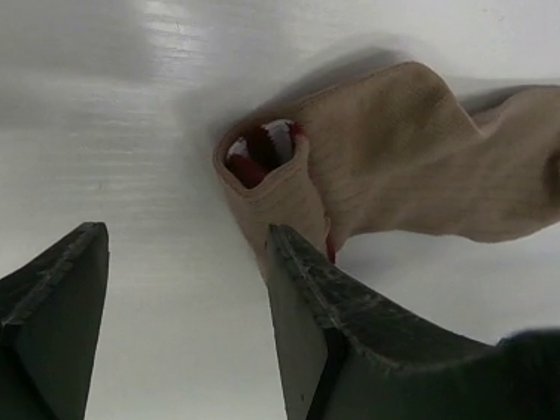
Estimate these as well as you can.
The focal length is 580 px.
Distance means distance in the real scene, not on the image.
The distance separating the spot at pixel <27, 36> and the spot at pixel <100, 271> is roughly 6.6 centimetres.
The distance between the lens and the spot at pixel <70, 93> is 16.2 centimetres.
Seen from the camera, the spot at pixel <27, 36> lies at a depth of 14.6 centimetres.
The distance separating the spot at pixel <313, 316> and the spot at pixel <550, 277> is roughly 32.4 centimetres.
